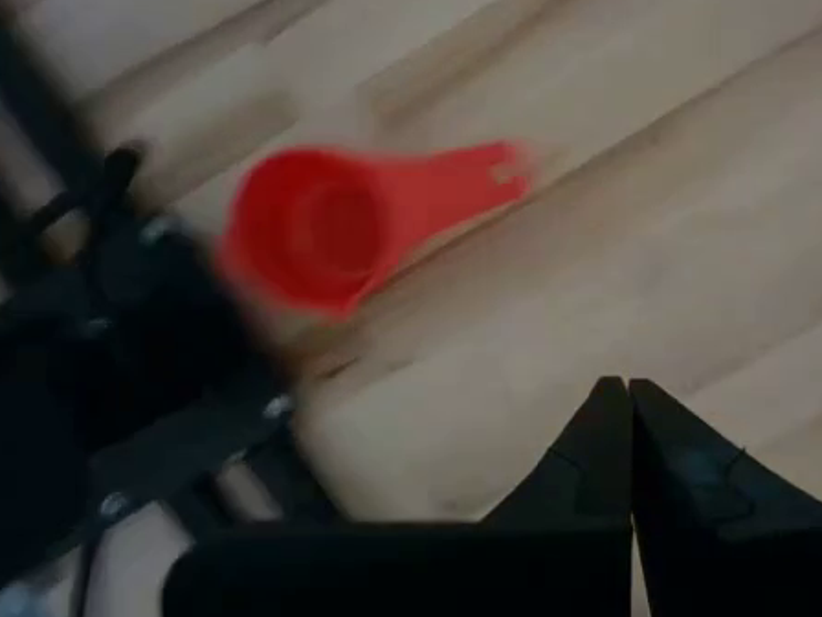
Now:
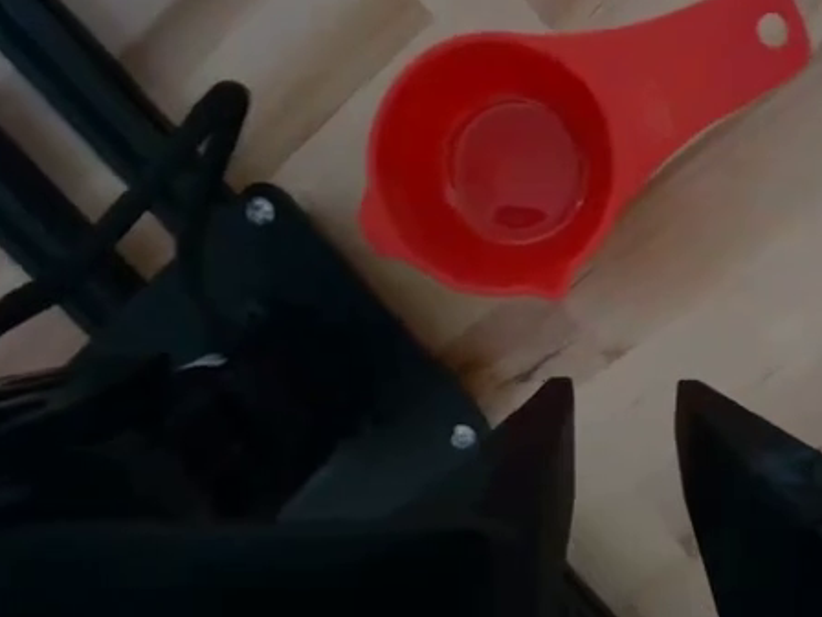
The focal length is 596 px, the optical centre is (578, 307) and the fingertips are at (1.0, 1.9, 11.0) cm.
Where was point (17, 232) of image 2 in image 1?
out of view
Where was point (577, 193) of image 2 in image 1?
[375, 253]
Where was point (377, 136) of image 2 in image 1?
[233, 201]
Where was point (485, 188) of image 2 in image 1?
[314, 239]
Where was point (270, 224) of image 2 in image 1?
[158, 242]
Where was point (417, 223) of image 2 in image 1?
[257, 258]
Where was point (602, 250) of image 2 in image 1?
[394, 293]
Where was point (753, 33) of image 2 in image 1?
[489, 173]
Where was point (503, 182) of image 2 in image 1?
[326, 238]
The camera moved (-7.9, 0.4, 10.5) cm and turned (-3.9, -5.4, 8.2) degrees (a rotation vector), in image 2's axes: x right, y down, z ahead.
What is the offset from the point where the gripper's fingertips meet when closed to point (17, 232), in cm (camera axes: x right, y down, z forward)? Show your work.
In image 1: out of view, so can't triangulate
Estimated depth ≈ 22.1 cm
Right of the camera ≈ -21.1 cm
Down from the camera ≈ -2.8 cm
From the fingertips = (right, down, depth) - fingertips = (-21.1, -2.8, 22.1) - (1.0, 1.9, 11.0) = (-22.1, -4.7, 11.1) cm
Would closing now pinch that exact spot? no
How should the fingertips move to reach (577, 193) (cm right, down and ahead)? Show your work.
In image 1: (375, 253)
Lens distortion: small
With the camera's turn undone = (375, 253) rotated by (3.9, 5.4, -8.2) degrees = (426, 239)
Shift in x = 426 - 577 = -151 px
Pixels from centre = 426 - 578 = -152 px
Depth = (focal length * move right - pixels from centre * move ahead) / shift = (596 * (-7.9) - (-152) * 10.5) / (-151) = (-4708.4 - (-1596)) / (-151) = -3112.4 / (-151) = 20.6 cm
Right of the camera = (x - centre x) * depth / focal length = (577 - 578) * 20.6 / 596 = 0.0 cm
Down from the camera = (y - centre y) * depth / focal length = (193 - 307) * 20.6 / 596 = -3.9 cm
From the fingertips = (right, down, depth) - fingertips = (0.0, -3.9, 20.6) - (1.0, 1.9, 11.0) = (-1.0, -5.8, 9.6) cm
Would closing now pinch that exact spot? no
